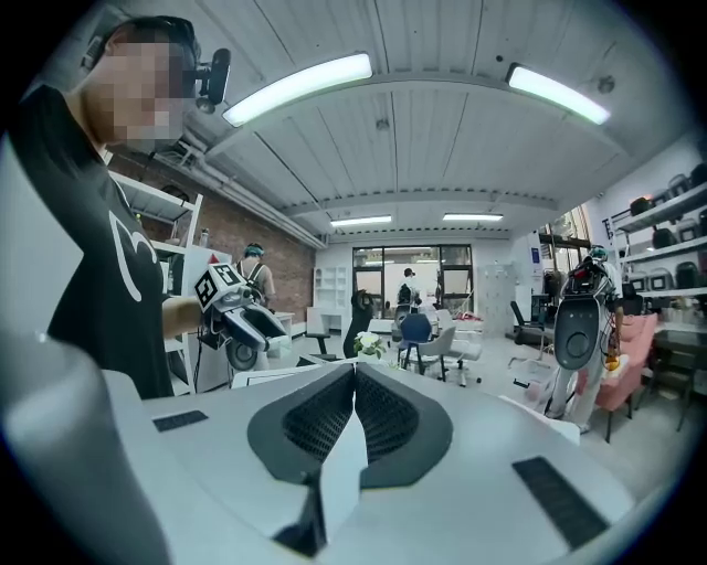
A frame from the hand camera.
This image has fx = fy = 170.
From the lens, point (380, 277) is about 4.53 m away.
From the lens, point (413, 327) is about 2.27 m away.
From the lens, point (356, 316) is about 1.42 m away.
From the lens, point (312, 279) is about 4.84 m away.
